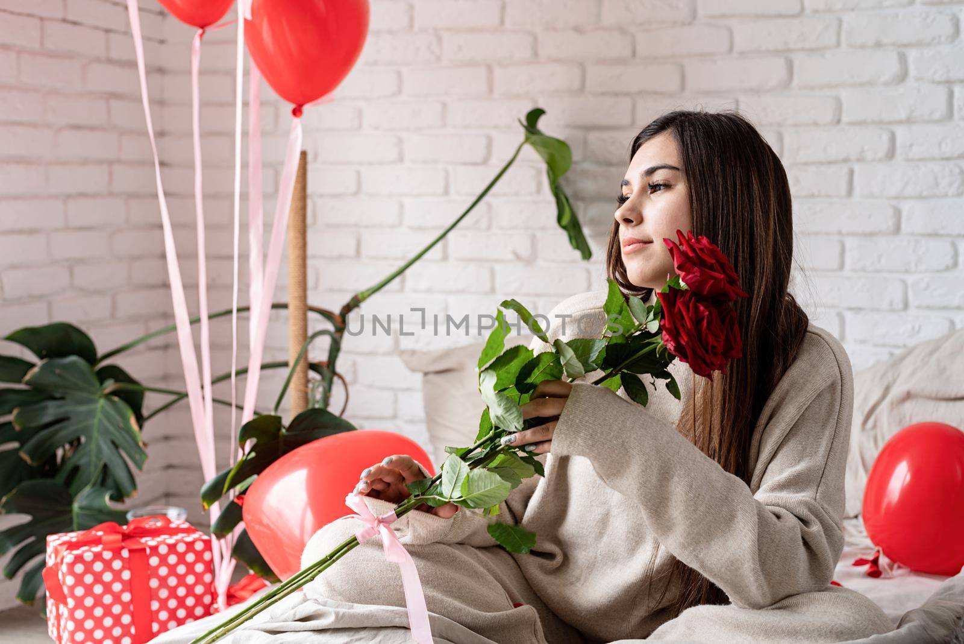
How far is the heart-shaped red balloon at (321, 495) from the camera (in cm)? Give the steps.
Endpoints: (256, 549), (410, 438)
Actual size ~ 33.6 cm
Apparent size = sqrt((410 - 256)**2 + (549 - 438)**2) = 190 px
Focal length ~ 970 px
Distance = focal length * actual size / apparent size = 970 * 33.6 / 190 = 171.5 cm
